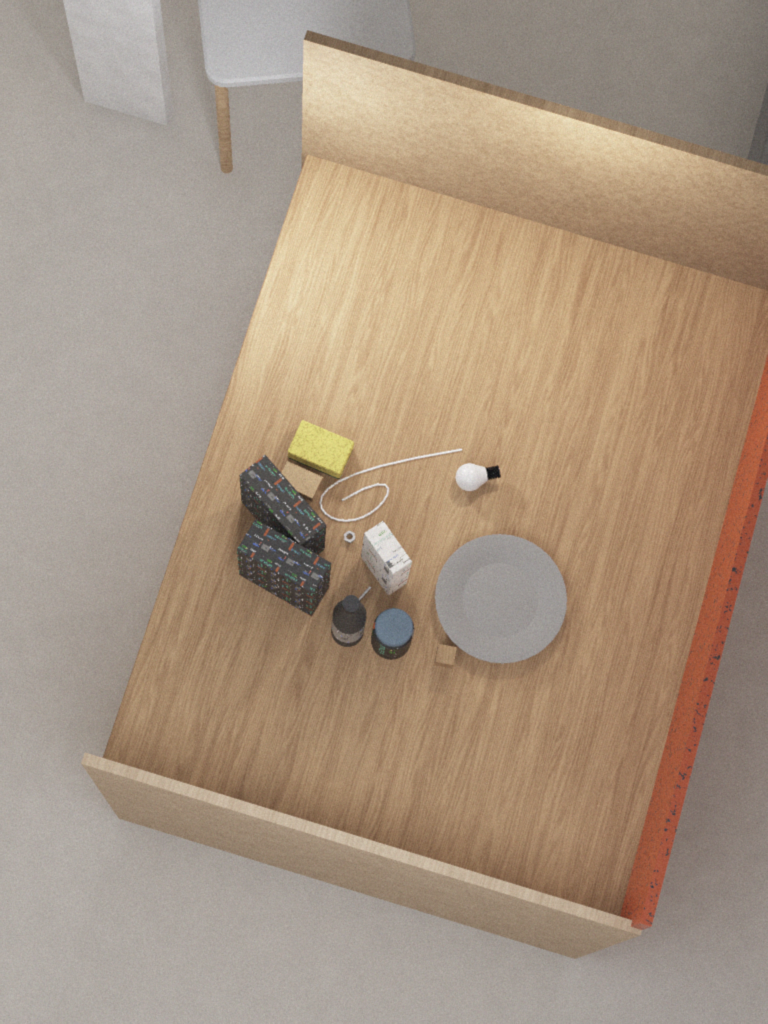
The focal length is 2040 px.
please estimate depth for the plate @ (x=501, y=598)
Answer in feet. Use a full sentence.

The distance from the camera to the plate @ (x=501, y=598) comes out to 12.3 ft.

What's the depth of the surface at (x=505, y=571) in this frame in feet? Use a full sentence.

The camera sees the surface at (x=505, y=571) at a depth of 12.3 ft.

what is distance of the box @ (x=385, y=558) to the camera
Answer in feet. Use a full sentence.

The estimated depth of the box @ (x=385, y=558) from the camera is 11.8 ft.

Okay, the jar @ (x=392, y=634) versus the surface at (x=18, y=687): which one's closer to the camera? Use a full sentence.

When the jar @ (x=392, y=634) and the surface at (x=18, y=687) are compared by distance to the camera, the closer is the jar @ (x=392, y=634).

At what distance from the camera does the surface at (x=518, y=631) appear in feet? Use a full sentence.

The surface at (x=518, y=631) lies at roughly 12.3 ft from the camera.

What's the depth of the surface at (x=471, y=558) in this frame in feet? Use a full sentence.

As far as I can tell, the surface at (x=471, y=558) is 12.3 ft from the camera.

distance from camera to the surface at (x=275, y=392) in feet? Use a full sentence.

In this image, the depth of the surface at (x=275, y=392) is roughly 12.6 ft.

How far from the camera would you say the surface at (x=382, y=585) is in feet? Use a full sentence.

The surface at (x=382, y=585) sits 12.3 ft from the camera.

